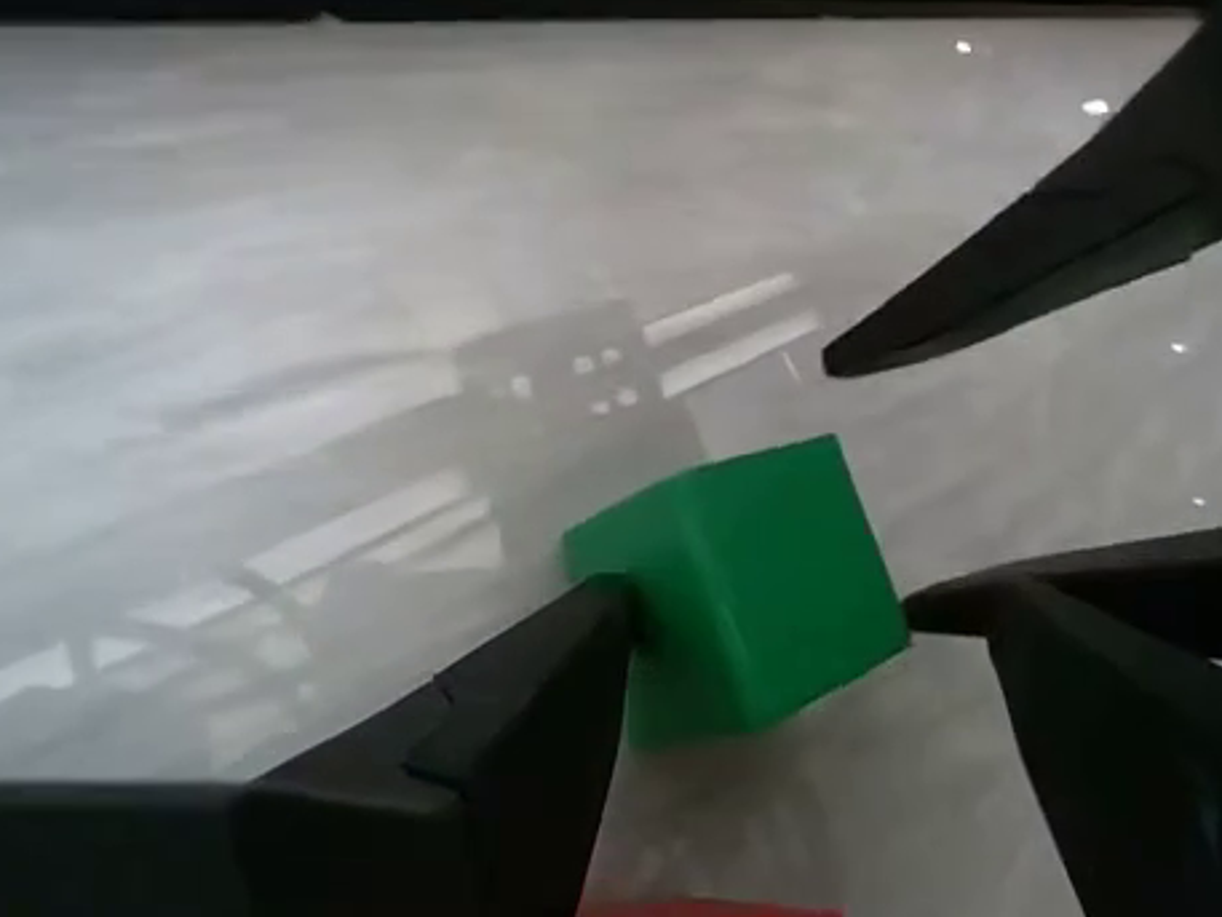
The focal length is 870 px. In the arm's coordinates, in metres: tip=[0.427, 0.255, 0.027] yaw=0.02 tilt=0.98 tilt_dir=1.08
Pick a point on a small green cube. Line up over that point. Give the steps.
Small green cube: pixel (739, 584)
Where the gripper would land: (801, 603)
Gap right in the image ≈ -0.014 m
Gap up in the image ≈ -0.002 m
Image right, in the arm's axes = (cos(yaw), sin(yaw)) = (cos(0.02), sin(0.02)) = (1.000, 0.020)
Image up, in the arm's axes = (-sin(yaw), cos(yaw)) = (-0.020, 1.000)
Move = gap right · image right + gap up · image up = -0.014 · (1.000, 0.020) + (-0.002) · (-0.020, 1.000) = (-0.014, -0.002) m
Goal = tip + move = (0.427, 0.255) + (-0.014, -0.002) = (0.413, 0.253) m
Length of the move = √((-0.014)² + (-0.002)²) = 0.014 m
Lined up before moving (within 0.02 m)? 0.014 < 0.02, so yes
